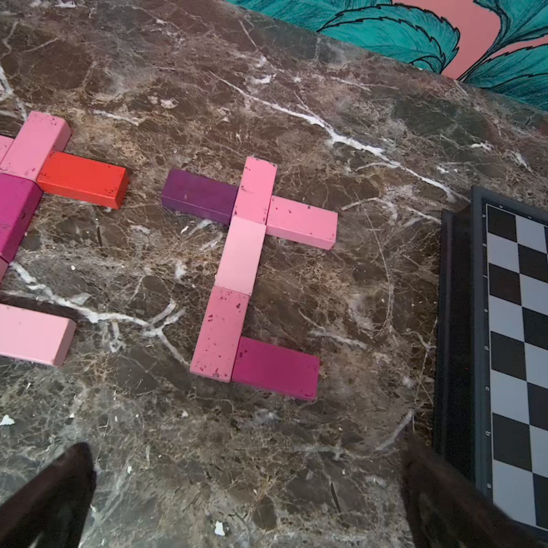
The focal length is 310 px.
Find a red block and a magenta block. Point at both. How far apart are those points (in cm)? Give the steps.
Red block: pixel (92, 181), depth ≈ 24.4 cm
Magenta block: pixel (1, 219), depth ≈ 22.2 cm
Difference in the image plane ≈ 6.4 cm
Depth difference = 24.4 − 22.2 = 2.2 cm
Distance = √(difference in the image plane² + depth difference²) = √(6.4² + 2.2²) = 6.8 cm
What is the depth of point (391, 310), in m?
0.263
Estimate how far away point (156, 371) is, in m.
0.218
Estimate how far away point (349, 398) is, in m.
0.233
